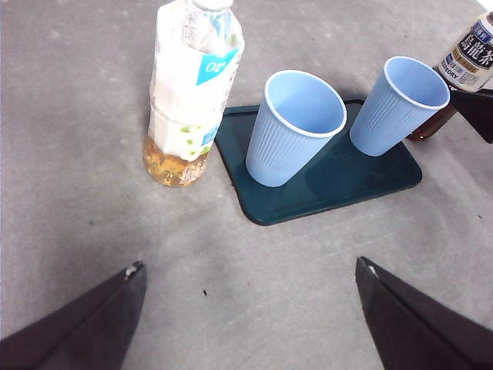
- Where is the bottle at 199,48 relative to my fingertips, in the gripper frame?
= 37 mm to the left / 75 mm up / 148 mm forward
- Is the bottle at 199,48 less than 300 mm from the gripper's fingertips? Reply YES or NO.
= YES
